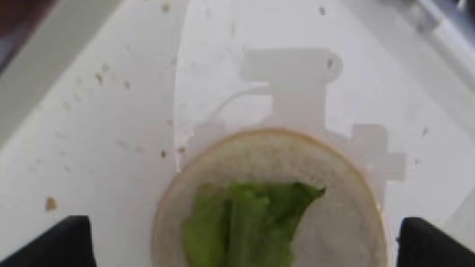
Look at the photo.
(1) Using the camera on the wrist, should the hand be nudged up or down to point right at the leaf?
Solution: Down.
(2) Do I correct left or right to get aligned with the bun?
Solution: Right.
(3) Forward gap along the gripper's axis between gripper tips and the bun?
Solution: 4.5 cm.
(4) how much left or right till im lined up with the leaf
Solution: 0.1 cm left.
